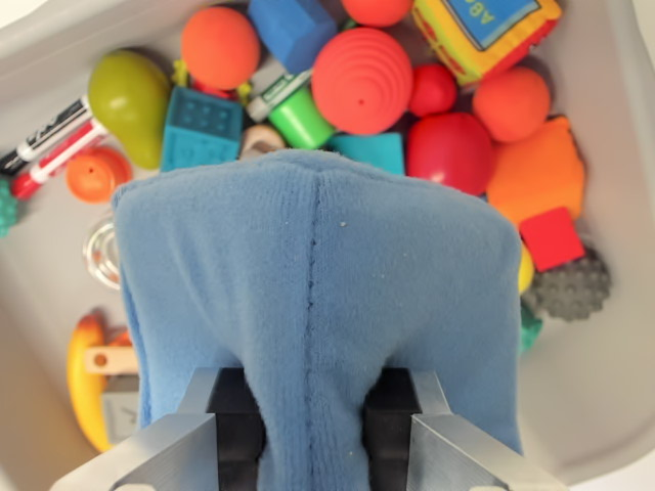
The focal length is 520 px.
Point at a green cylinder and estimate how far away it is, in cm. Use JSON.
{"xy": [303, 127], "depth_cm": 43.1}
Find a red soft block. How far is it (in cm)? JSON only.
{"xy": [549, 234], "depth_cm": 46.3}
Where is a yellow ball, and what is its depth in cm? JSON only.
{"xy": [528, 275], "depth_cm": 46.6}
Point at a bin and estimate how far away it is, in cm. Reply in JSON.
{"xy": [585, 388], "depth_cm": 48.9}
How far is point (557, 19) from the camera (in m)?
0.388
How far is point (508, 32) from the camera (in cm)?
38.3
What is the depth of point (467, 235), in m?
0.115
